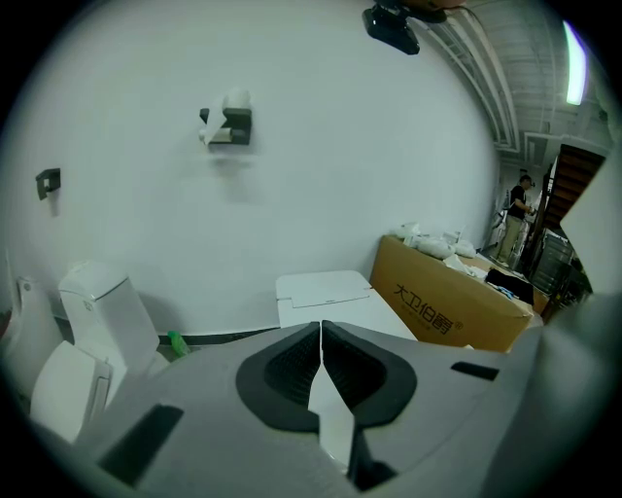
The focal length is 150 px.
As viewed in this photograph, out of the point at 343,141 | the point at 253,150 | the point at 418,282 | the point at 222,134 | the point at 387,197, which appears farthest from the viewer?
the point at 387,197

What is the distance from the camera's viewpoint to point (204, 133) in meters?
0.30

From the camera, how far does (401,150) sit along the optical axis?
0.64m

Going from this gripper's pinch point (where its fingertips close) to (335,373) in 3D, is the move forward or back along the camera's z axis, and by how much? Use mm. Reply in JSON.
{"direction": "back", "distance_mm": 25}

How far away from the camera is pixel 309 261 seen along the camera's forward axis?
0.72 m

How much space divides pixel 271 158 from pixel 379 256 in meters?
0.76

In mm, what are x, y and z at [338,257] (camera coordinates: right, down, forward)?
(134, 41, 769)

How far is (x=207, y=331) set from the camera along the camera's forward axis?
669 mm

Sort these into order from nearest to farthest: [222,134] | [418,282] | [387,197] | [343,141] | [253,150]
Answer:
[222,134], [253,150], [343,141], [418,282], [387,197]

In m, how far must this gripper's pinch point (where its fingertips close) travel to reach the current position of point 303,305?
0.39

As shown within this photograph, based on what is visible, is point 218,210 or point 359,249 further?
point 359,249

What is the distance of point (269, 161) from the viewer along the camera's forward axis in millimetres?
490

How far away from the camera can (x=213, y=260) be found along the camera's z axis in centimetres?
55.5

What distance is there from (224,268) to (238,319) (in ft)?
1.06

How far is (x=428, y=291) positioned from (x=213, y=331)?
1.12 metres

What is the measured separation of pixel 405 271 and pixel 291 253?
1.874 feet

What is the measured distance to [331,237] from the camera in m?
0.71

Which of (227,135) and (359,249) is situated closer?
(227,135)

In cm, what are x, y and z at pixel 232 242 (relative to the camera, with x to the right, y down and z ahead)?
(-33.1, -2.8, 55.9)

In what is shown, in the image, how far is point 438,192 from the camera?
0.87 meters

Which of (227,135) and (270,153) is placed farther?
(270,153)

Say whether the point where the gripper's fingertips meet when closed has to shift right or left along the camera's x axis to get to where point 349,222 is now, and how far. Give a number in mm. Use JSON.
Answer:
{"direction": "right", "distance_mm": 169}

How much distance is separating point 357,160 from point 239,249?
25.62 inches

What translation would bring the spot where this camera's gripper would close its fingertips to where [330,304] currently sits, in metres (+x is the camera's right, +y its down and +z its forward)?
(0.052, 0.136, 0.374)

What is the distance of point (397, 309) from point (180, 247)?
107.9 cm

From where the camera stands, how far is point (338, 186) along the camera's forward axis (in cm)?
61.6

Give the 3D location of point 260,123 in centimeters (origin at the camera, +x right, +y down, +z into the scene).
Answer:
(-19.1, -46.1, 42.1)
